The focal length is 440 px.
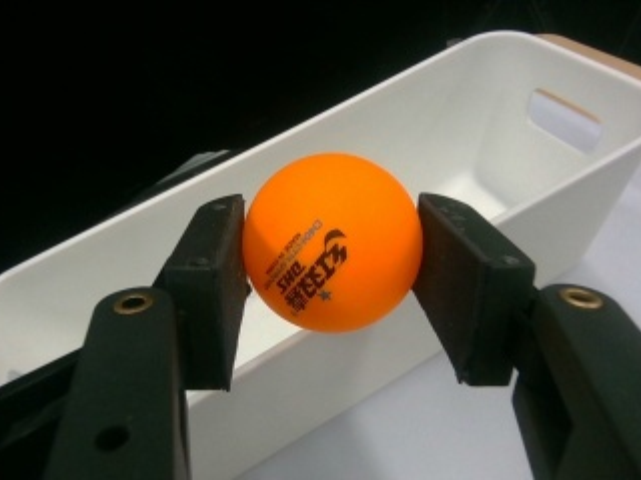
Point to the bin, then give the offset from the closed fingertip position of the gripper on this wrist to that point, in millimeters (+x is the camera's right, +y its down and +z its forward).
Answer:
[519,121], offset (105, -71, 128)

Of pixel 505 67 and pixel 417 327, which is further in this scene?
pixel 505 67

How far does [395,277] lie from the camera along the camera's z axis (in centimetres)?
9.3

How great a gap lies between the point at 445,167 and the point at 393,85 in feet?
0.249

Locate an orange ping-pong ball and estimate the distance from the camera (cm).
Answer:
[333,241], 8.9 cm

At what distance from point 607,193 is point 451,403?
0.374 feet

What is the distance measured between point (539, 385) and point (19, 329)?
203mm

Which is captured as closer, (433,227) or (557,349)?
(557,349)

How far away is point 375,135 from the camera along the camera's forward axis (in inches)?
9.02

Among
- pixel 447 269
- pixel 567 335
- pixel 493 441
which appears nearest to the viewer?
pixel 567 335

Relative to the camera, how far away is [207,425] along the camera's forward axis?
14.4cm

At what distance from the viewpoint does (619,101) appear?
192mm

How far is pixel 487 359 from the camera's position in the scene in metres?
0.082

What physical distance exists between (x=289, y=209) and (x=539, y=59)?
18.6cm

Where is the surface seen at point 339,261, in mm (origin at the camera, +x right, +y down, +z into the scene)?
(4, 4, 89)

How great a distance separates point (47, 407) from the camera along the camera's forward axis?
0.214ft

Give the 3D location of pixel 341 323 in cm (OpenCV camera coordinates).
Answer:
(0.4, 1.8, 9.5)

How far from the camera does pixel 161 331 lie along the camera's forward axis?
65 mm

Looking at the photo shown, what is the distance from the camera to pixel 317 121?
20.6 cm
